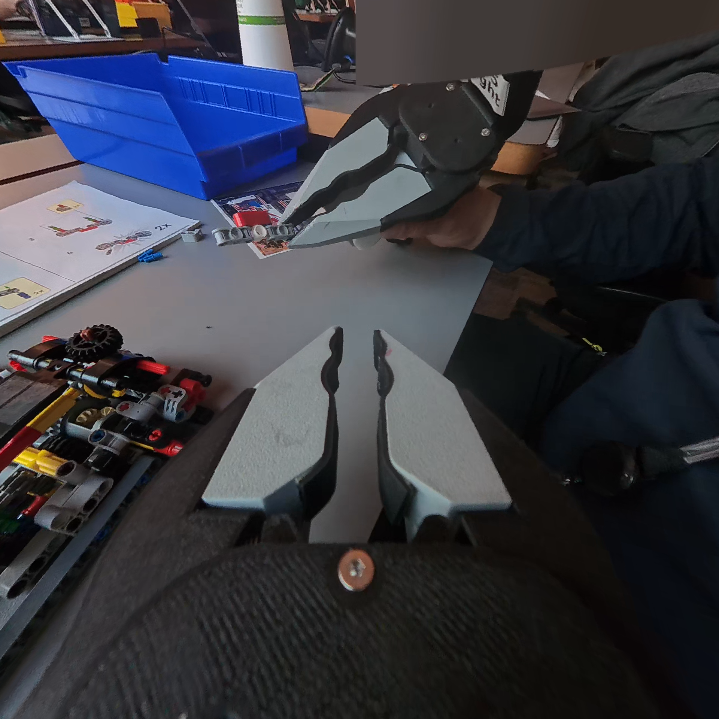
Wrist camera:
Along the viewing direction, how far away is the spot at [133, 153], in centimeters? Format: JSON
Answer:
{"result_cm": 36.9}
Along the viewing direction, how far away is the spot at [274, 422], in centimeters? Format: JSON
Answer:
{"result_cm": 8.2}
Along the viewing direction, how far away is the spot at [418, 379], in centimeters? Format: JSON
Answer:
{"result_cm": 9.9}
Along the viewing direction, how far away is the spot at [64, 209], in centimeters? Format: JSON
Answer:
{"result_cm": 33.1}
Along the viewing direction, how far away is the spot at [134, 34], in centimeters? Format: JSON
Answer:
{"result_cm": 146.1}
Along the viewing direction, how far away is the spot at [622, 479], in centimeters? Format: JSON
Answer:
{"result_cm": 16.4}
